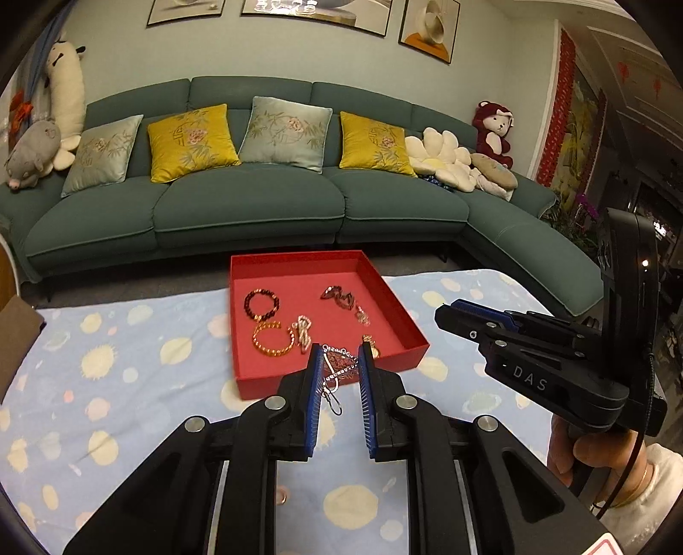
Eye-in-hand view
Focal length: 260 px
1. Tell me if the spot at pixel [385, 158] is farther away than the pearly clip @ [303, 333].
yes
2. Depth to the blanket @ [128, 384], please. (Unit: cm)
23.9 centimetres
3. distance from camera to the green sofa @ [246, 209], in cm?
82.5 centimetres
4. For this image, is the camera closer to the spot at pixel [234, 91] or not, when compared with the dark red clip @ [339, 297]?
no
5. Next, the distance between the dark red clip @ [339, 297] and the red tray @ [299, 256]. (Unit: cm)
10.1 centimetres
